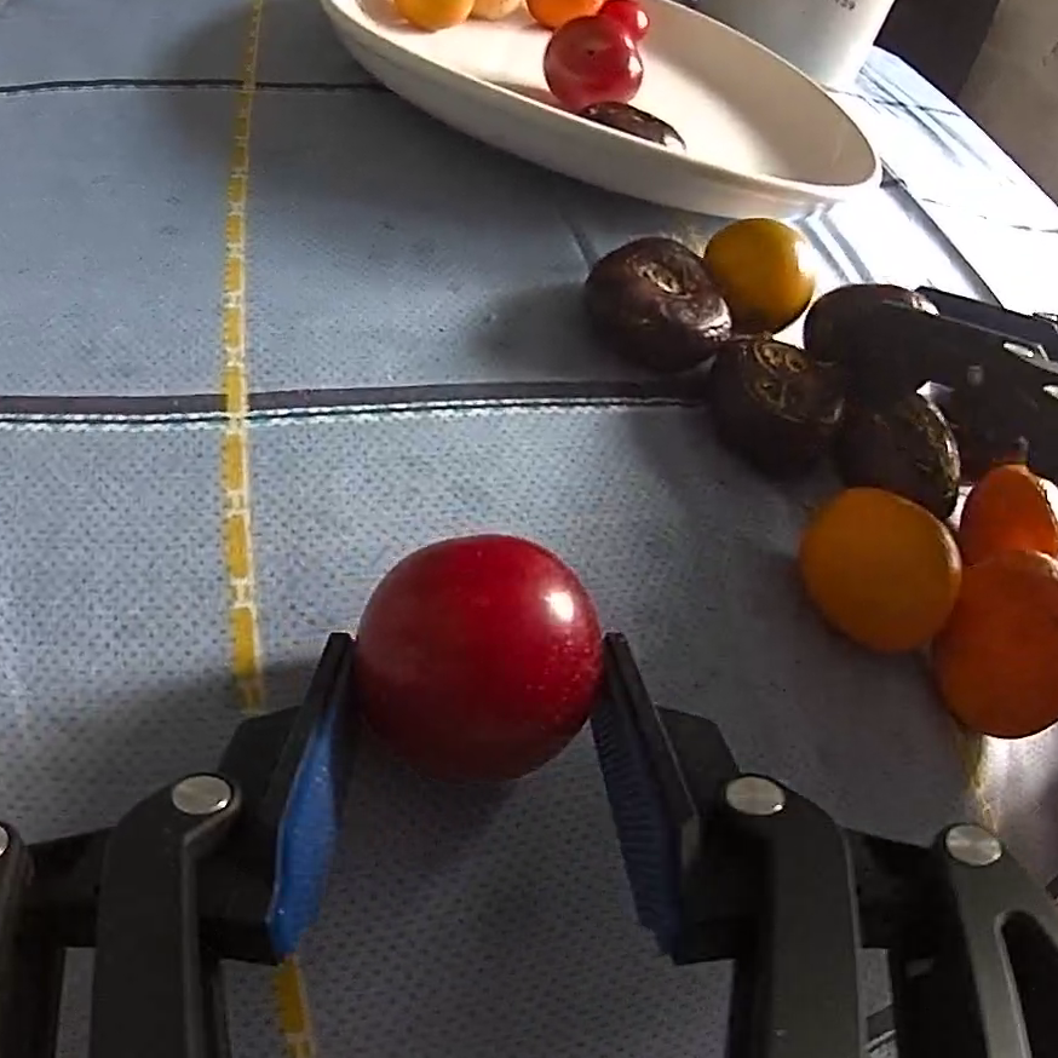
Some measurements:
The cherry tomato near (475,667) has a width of 35 millimeters.
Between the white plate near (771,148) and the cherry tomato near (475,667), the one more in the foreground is the cherry tomato.
